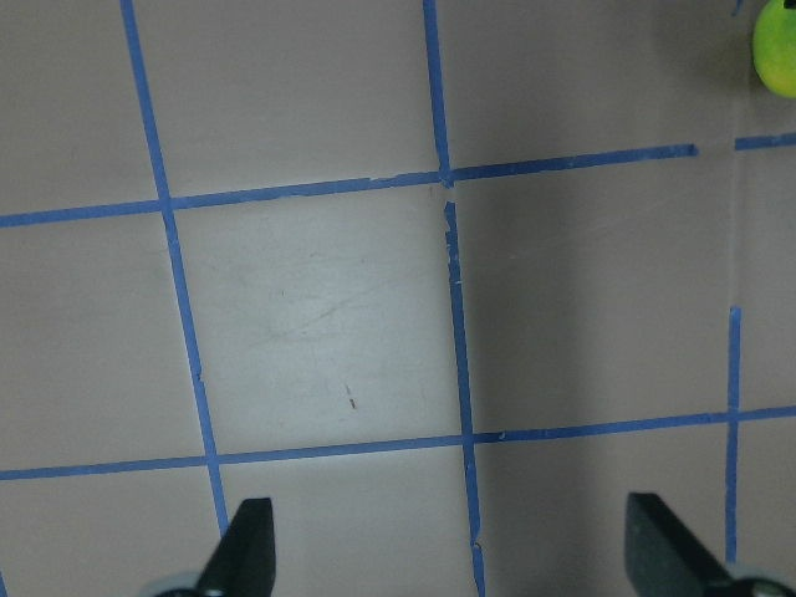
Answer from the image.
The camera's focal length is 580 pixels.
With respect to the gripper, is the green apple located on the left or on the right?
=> Should be right.
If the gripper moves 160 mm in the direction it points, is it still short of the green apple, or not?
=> yes
